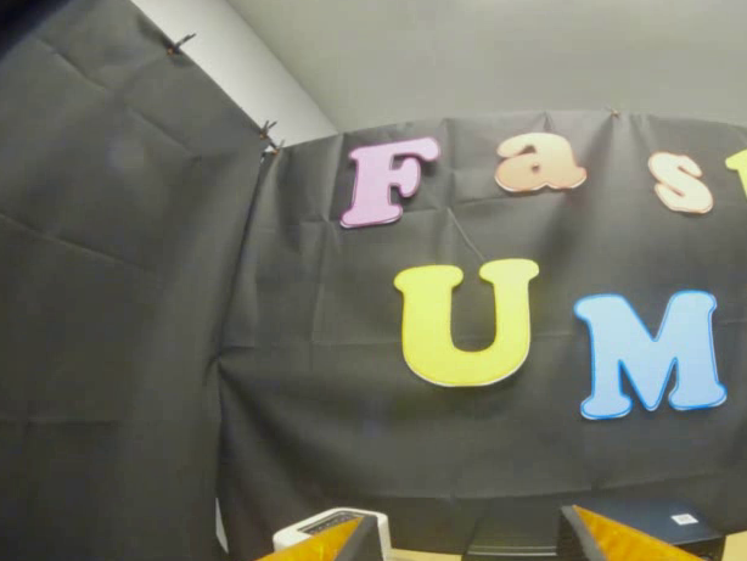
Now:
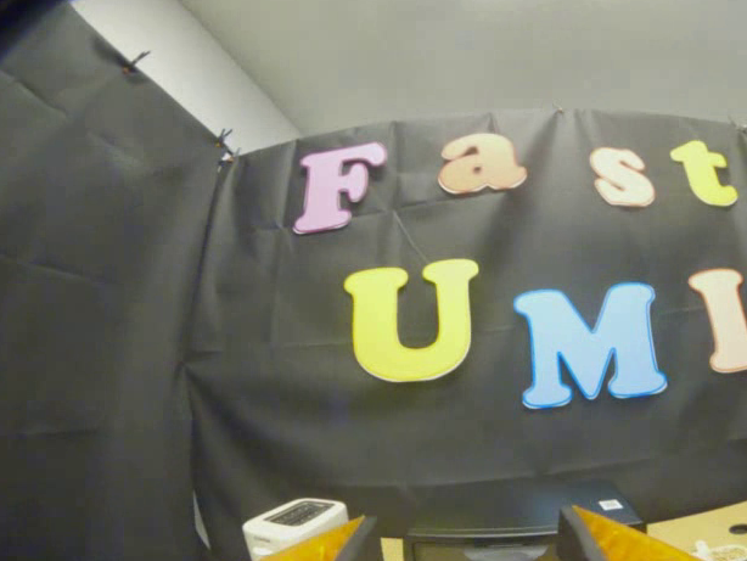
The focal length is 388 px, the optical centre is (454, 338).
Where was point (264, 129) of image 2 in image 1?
[306, 126]
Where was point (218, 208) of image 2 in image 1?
[260, 199]
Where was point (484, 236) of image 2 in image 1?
[543, 237]
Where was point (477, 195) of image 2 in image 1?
[536, 194]
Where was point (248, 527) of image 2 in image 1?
[279, 537]
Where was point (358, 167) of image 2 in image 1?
[410, 162]
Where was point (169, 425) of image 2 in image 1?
[196, 422]
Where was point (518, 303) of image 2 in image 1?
[579, 307]
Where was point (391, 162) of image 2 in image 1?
[444, 158]
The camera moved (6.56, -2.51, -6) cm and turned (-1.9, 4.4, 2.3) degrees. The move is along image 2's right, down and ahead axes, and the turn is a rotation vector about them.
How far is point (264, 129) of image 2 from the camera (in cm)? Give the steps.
In image 1: (306, 126)
Lens distortion: too large to triangulate
Estimated depth: about 222.0 cm
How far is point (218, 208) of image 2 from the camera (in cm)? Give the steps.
In image 1: (260, 199)
Lens distortion: too large to triangulate
Estimated depth: about 115.9 cm
